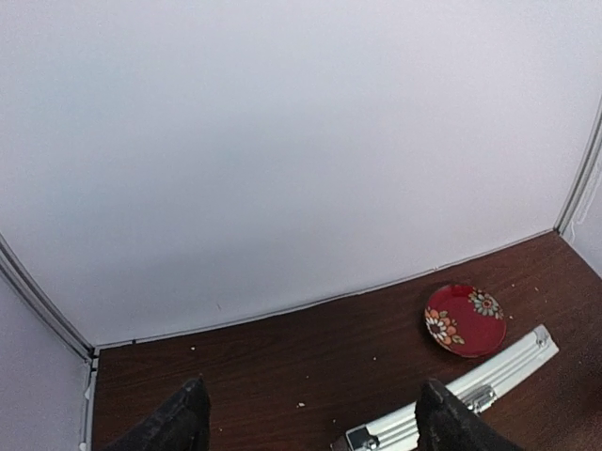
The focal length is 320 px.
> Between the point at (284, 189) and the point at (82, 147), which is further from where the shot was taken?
The point at (284, 189).
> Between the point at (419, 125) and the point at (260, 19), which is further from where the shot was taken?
The point at (419, 125).
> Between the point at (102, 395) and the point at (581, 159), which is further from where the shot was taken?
The point at (581, 159).
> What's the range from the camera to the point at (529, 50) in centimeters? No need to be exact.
Roughly 36 cm.
